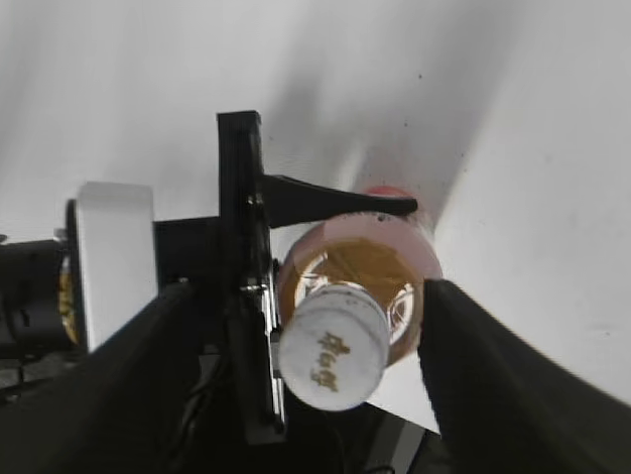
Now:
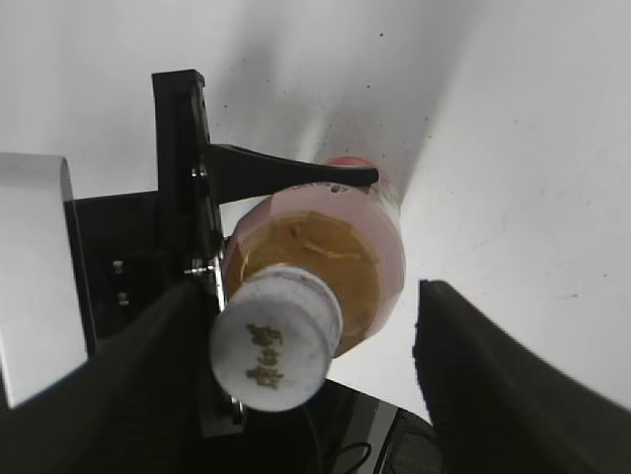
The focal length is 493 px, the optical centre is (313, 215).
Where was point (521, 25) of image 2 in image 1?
[553, 68]
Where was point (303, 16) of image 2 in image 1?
[347, 57]
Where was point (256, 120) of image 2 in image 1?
[300, 151]
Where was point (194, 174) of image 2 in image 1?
[250, 202]
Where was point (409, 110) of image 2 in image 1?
[445, 144]
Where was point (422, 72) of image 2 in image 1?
[458, 109]
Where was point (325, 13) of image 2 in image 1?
[367, 55]
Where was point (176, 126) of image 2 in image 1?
[238, 159]
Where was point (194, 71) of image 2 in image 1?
[254, 111]
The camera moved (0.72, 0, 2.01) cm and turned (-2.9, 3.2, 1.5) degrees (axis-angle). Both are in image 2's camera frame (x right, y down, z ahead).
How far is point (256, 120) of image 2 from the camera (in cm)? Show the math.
Match in image 1: (300, 151)
Lens distortion: small
Without the rotation = (300, 151) rotated by (2.9, -3.2, -1.5) degrees = (270, 126)
Parallax in x = 270 − 256 = 14 px
Pixels from centre = 270 − 313 = -43 px
Depth = (focal length × move right − pixels from centre × move ahead) / parallax = (493 × 0.72 − (-43) × 2.01) / 14 = (354.96 − (-86.43)) / 14 = 441.39 / 14 = 31.5 cm
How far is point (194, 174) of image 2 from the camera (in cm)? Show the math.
Match in image 1: (250, 202)
Lens distortion: small
Without the rotation = (250, 202) rotated by (2.9, -3.2, -1.5) degrees = (221, 179)
Parallax in x = 221 − 194 = 27 px
Pixels from centre = 221 − 313 = -92 px
Depth = (focal length × move right − pixels from centre × move ahead) / parallax = (493 × 0.72 − (-92) × 2.01) / 27 = (354.96 − (-184.92)) / 27 = 539.88 / 27 = 20.0 cm
